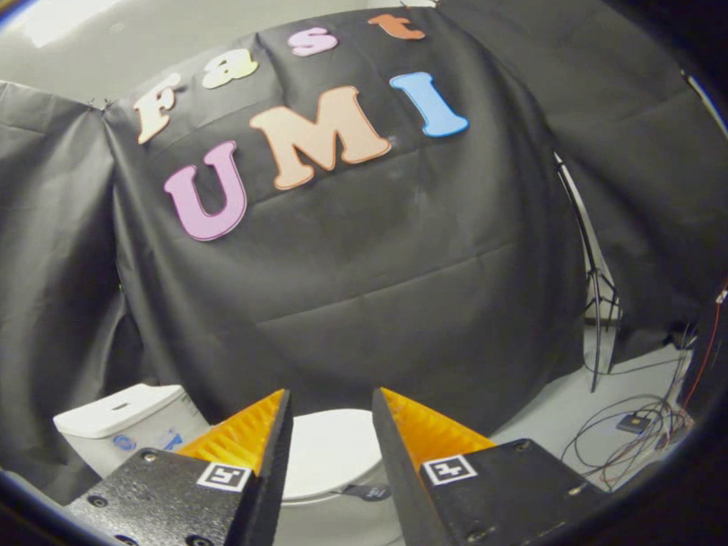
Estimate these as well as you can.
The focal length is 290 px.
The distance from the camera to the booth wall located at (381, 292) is 72.8 cm.
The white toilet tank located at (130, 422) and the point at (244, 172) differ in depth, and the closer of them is the white toilet tank located at (130, 422).
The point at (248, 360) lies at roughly 74.0 cm from the camera.
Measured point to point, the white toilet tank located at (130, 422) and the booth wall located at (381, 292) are 67.5 cm apart.
